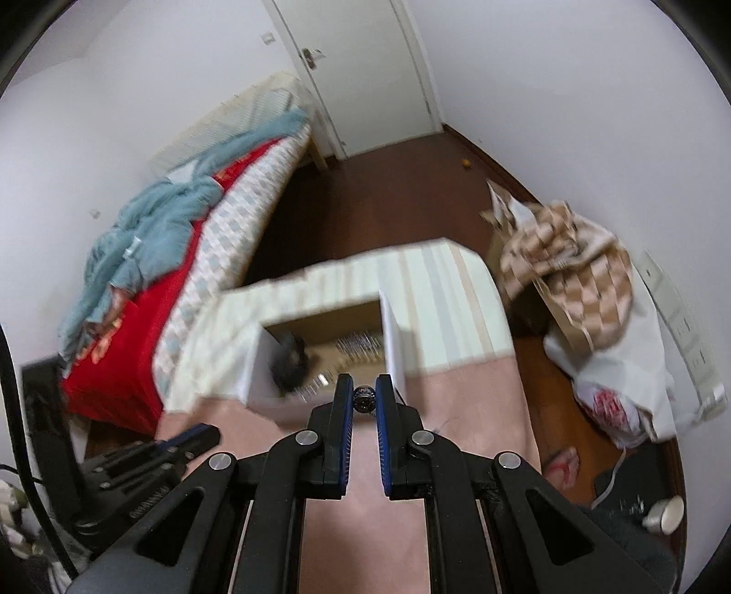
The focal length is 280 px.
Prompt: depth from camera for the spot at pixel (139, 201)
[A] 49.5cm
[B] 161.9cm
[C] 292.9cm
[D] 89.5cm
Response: [D] 89.5cm

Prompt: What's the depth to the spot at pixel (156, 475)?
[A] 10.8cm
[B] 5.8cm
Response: [A] 10.8cm

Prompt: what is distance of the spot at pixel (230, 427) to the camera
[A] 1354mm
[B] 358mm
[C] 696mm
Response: [B] 358mm

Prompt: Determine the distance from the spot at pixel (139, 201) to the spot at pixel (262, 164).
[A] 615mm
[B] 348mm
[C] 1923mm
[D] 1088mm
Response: [A] 615mm

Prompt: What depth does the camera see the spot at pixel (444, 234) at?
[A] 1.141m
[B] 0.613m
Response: [A] 1.141m

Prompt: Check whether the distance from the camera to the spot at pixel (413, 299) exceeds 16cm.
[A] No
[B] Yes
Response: [B] Yes

